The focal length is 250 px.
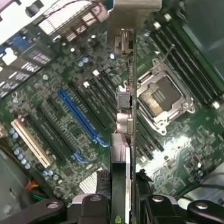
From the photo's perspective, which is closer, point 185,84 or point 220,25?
point 220,25

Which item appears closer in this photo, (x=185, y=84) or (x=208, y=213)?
(x=208, y=213)

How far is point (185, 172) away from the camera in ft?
1.286

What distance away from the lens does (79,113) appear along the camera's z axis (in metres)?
0.378

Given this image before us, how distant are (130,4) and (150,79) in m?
0.266

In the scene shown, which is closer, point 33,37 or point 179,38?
point 33,37

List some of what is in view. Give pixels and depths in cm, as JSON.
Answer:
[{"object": "cpu socket", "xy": [162, 95], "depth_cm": 38.2}]

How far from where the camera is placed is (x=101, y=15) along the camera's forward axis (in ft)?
1.138

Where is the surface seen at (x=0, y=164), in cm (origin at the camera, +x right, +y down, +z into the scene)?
(-15.6, 7.3, 35.0)

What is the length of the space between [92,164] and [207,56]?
23.8 centimetres

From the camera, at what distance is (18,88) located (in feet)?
1.256

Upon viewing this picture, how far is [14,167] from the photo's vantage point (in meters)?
0.375

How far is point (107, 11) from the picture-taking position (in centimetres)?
34.7

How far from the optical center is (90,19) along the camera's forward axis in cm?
34.5

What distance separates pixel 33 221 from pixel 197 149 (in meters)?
0.342

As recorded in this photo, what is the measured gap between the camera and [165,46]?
37.9 cm

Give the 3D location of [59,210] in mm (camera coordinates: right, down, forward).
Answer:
(-20, 37, 97)

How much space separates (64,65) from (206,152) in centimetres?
25.7
